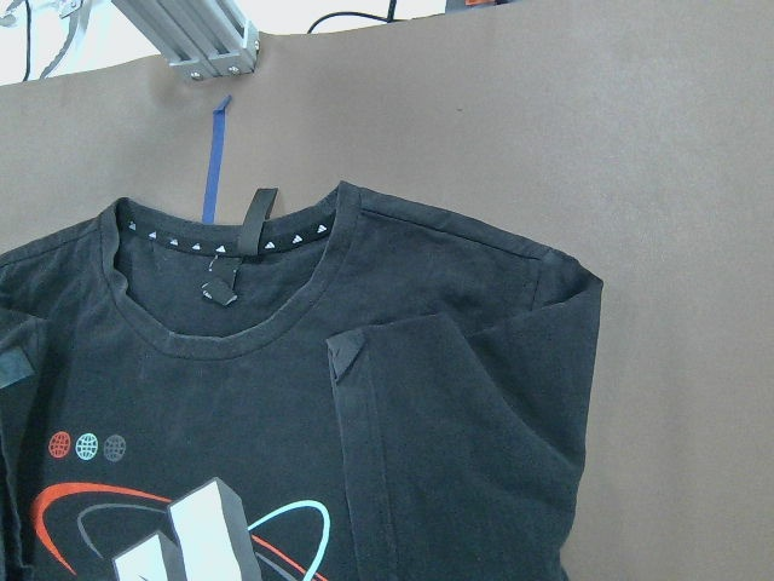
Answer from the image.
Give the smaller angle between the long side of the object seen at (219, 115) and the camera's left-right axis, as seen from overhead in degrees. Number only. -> 85
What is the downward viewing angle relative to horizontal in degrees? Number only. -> 69
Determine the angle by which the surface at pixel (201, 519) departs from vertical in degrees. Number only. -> 89
